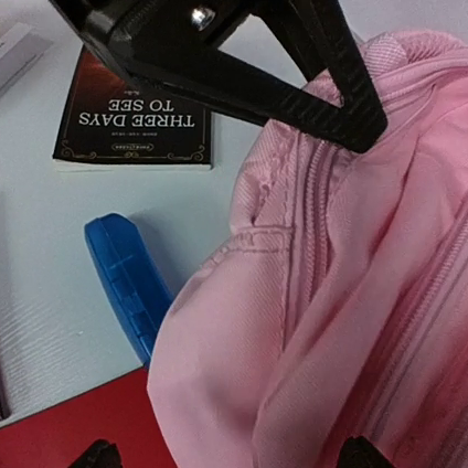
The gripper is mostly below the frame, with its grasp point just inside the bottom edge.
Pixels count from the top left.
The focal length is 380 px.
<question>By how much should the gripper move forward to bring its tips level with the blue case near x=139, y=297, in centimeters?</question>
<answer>15.3 centimeters</answer>
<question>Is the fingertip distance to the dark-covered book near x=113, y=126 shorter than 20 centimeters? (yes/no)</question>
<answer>no</answer>
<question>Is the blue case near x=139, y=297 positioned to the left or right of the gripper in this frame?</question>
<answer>left</answer>
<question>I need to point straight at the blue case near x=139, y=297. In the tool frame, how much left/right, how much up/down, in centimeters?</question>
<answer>6.5 centimeters to the left, 4.3 centimeters down</answer>
